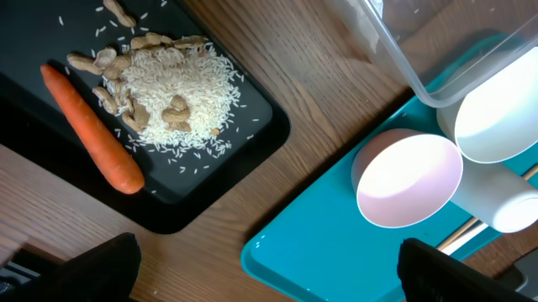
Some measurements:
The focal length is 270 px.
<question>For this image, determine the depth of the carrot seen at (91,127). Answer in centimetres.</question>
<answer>24.5 cm.</answer>
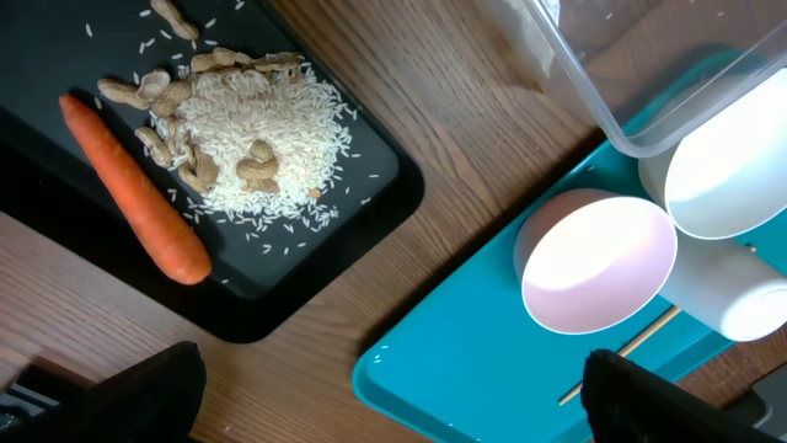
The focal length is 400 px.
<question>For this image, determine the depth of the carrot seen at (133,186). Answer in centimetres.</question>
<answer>24.5 cm.</answer>
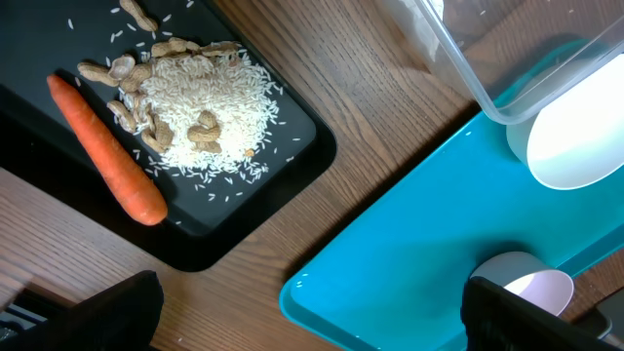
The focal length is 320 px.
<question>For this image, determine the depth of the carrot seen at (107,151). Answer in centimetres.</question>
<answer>24.5 cm.</answer>
